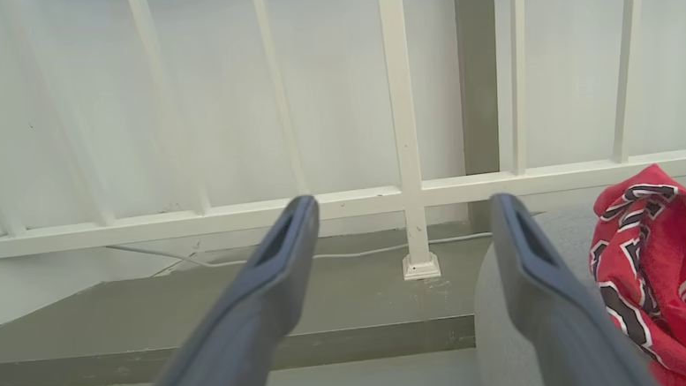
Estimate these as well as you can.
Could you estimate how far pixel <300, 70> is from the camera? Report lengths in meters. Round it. 0.98m
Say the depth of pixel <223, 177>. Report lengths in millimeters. 1103mm
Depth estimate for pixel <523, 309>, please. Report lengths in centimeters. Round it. 8cm
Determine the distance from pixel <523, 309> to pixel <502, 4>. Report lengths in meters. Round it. 0.90m
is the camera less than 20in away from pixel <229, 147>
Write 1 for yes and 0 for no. 0
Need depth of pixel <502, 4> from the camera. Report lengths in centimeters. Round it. 83cm
